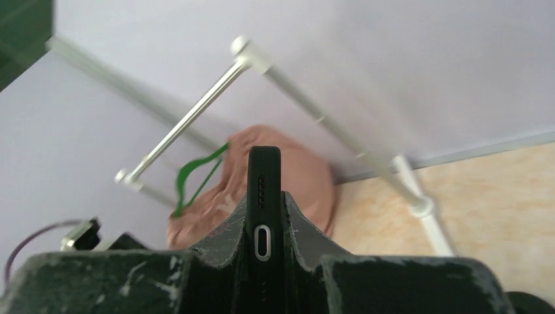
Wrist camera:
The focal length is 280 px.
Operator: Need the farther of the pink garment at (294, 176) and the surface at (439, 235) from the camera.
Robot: the pink garment at (294, 176)
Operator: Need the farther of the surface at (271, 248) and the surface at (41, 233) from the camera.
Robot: the surface at (41, 233)
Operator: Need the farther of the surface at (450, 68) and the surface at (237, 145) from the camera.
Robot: the surface at (237, 145)
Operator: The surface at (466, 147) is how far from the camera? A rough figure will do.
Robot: roughly 68 centimetres
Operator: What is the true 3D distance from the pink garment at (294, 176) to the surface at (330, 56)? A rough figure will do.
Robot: roughly 30 centimetres
